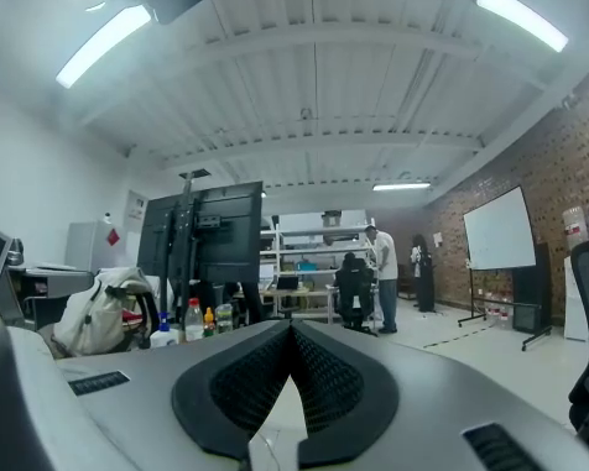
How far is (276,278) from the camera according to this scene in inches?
143.05

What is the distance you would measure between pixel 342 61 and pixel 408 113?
125.5 cm

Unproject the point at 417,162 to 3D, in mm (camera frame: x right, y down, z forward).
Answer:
(2490, -1451, 3202)

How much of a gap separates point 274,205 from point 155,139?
286.1 cm

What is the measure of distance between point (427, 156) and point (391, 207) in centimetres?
150.9

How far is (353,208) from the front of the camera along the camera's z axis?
431.0cm

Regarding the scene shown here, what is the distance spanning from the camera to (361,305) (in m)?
2.427

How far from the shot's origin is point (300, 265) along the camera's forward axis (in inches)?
150.17

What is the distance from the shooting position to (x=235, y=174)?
11.681 ft

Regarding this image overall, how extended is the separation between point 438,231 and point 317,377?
5.085m

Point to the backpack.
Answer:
(103, 309)

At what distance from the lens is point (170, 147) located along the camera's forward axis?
2.527m

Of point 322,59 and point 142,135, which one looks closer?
point 322,59

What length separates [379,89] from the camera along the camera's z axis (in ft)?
5.528

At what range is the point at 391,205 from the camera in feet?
13.805

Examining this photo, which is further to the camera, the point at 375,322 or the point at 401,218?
the point at 401,218

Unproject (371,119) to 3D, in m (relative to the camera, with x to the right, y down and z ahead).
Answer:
(1.064, -1.585, 2.179)

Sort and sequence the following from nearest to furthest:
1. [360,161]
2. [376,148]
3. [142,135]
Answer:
[142,135]
[376,148]
[360,161]
